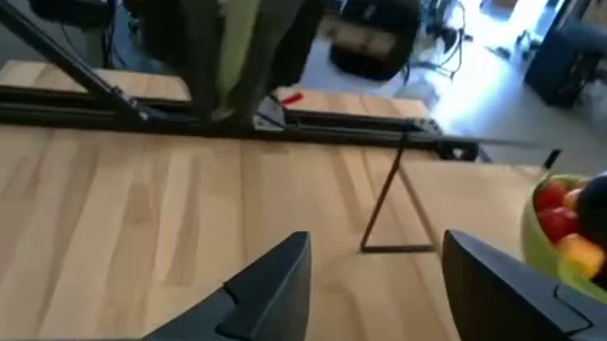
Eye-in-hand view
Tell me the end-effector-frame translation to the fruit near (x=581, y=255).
right 14.4 cm / down 8.6 cm / forward 14.6 cm
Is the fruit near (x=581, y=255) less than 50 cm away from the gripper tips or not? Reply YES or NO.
YES
